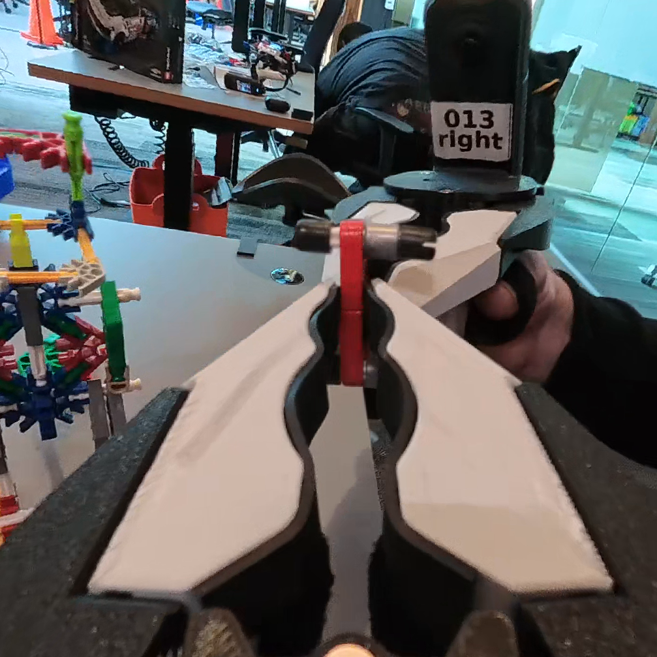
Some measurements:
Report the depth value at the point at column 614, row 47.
106.8 inches.
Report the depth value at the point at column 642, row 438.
13.6 inches.
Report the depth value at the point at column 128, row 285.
19.1 inches.
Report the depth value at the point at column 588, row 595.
2.4 inches.
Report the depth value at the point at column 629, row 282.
110.6 inches.
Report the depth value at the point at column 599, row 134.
153.3 inches.
